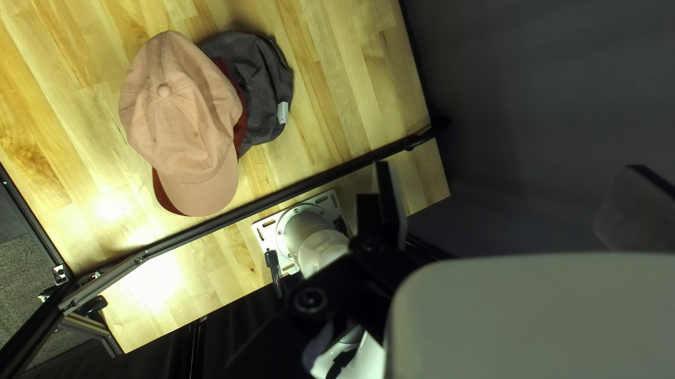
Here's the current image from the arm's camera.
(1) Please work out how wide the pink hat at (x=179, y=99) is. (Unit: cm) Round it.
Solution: roughly 17cm
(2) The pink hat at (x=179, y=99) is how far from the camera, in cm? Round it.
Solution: roughly 52cm
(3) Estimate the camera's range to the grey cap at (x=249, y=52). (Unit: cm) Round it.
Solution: roughly 61cm
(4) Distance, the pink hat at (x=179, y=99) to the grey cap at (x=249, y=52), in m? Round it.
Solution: roughly 0.16m
